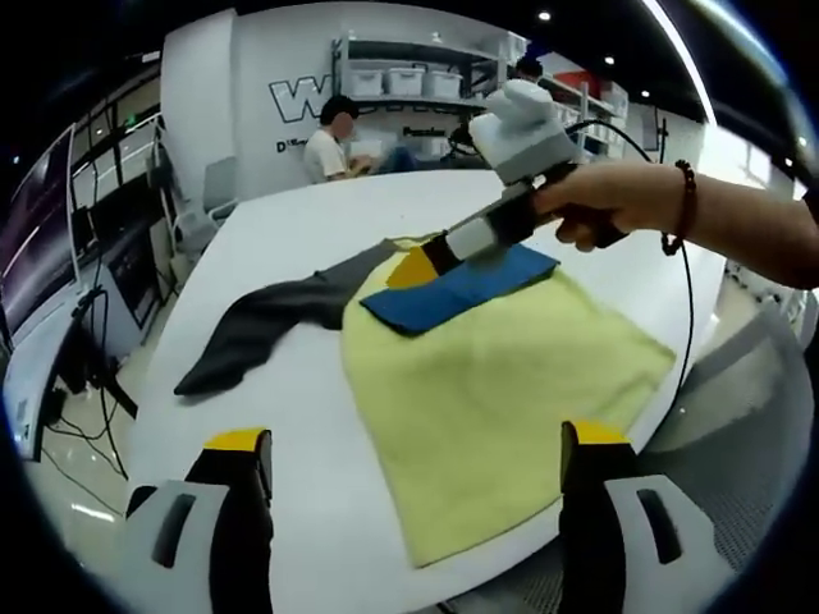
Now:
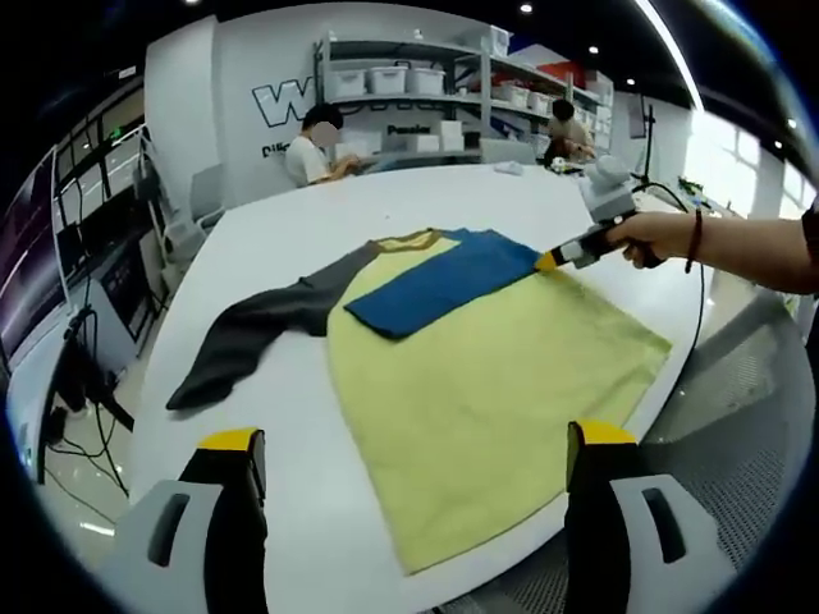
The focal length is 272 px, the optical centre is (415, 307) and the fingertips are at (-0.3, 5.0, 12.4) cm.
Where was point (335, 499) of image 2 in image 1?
[346, 490]
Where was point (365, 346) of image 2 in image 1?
[379, 341]
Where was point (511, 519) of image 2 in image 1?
[520, 515]
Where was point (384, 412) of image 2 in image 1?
[397, 406]
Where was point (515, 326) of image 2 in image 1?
[525, 329]
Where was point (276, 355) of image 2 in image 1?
[289, 346]
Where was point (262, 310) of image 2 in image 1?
[276, 301]
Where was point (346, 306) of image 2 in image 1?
[361, 301]
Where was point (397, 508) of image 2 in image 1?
[408, 501]
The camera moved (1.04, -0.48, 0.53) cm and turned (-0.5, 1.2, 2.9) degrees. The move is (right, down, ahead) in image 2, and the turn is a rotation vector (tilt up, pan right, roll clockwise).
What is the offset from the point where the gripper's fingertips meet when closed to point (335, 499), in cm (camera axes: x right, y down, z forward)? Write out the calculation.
Same point in image 1: (346, 490)
Lens distortion: too large to triangulate
Estimated depth ≈ 15.3 cm
Right of the camera ≈ -5.7 cm
Down from the camera ≈ 13.8 cm
From the fingertips = (right, down, depth) − fingertips = (-5.7, 13.8, 15.3) − (-0.3, 5.0, 12.4) = (-5.4, 8.8, 2.9) cm
Between the fingers? no
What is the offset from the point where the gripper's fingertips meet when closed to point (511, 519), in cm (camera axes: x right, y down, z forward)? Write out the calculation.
Same point in image 1: (520, 515)
Lens distortion: too large to triangulate
Estimated depth ≈ 13.5 cm
Right of the camera ≈ 6.5 cm
Down from the camera ≈ 14.6 cm
From the fingertips = (right, down, depth) − fingertips = (6.5, 14.6, 13.5) − (-0.3, 5.0, 12.4) = (6.8, 9.6, 1.1) cm
Between the fingers? no
